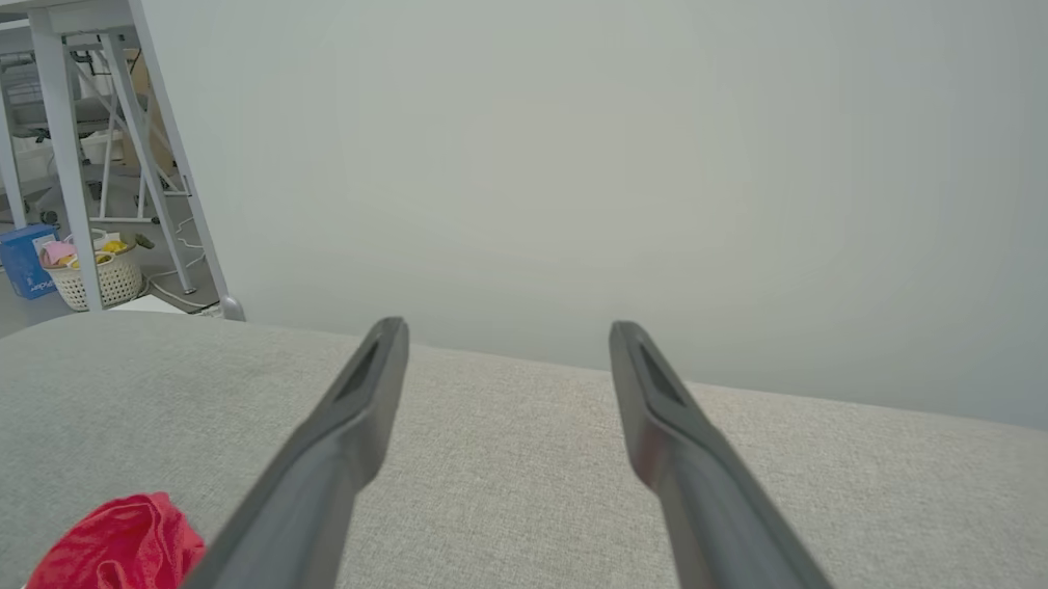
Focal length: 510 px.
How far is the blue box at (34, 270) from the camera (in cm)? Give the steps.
True span: about 21.6 cm
Edges: (22, 228), (42, 294)
Span in the image = sqrt((42 - 22)^2 + (294 - 228)^2) = 69 px
Distance from the camera = focal length * true span / span in the image = 510 * 21.6 / 69 = 159.7 cm
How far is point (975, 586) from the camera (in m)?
0.246
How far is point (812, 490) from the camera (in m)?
0.310
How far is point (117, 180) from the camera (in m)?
2.518
